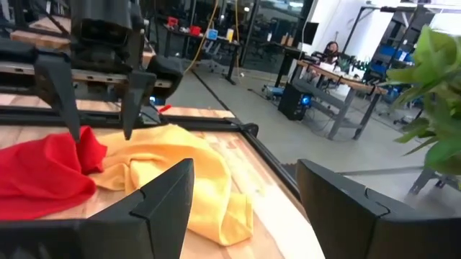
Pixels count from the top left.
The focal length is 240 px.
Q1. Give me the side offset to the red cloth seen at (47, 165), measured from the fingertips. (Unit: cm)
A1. Lining my fingers up with the red cloth seen at (47, 165) takes a sideways move of 33.2 centimetres to the left.

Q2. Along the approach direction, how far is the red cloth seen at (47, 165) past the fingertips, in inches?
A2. Along the tool axis, the red cloth seen at (47, 165) sits beyond the tool tip by 10.4 inches.

